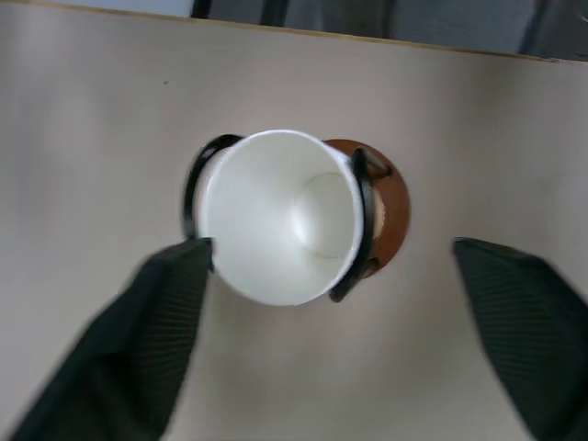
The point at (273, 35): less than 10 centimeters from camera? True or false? False.
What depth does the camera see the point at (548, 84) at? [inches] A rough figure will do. It's roughly 8 inches from the lens.
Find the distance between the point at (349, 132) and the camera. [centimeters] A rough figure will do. 26 centimeters.
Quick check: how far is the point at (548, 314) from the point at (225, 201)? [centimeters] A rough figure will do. About 14 centimeters.
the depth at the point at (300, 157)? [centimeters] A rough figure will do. Approximately 17 centimeters.
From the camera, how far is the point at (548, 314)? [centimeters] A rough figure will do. Estimated at 6 centimeters.
